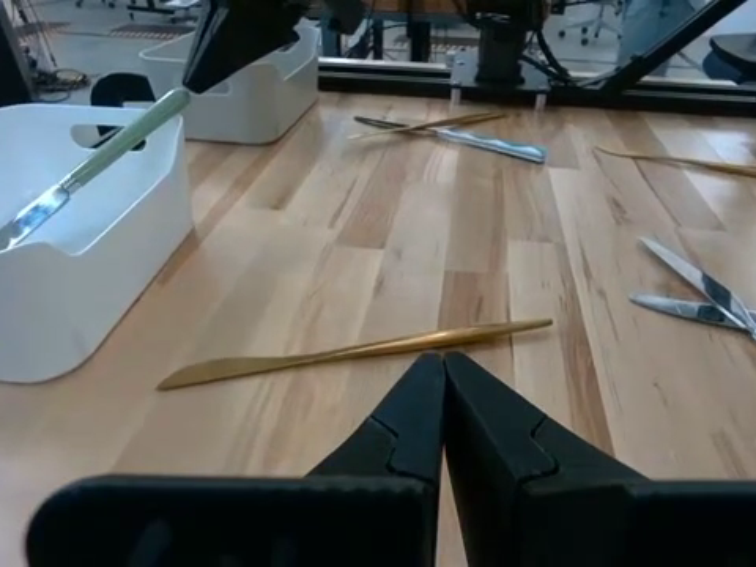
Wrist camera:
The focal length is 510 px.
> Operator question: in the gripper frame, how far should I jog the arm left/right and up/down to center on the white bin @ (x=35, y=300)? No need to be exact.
18cm to the left, 3cm down
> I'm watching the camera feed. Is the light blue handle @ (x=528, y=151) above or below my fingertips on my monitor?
above
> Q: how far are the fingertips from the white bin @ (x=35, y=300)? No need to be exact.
22cm
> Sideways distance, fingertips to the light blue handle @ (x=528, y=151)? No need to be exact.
12cm to the right
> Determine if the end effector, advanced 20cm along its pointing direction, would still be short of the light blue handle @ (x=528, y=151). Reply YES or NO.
YES
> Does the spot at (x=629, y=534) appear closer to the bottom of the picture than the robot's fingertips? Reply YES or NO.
YES
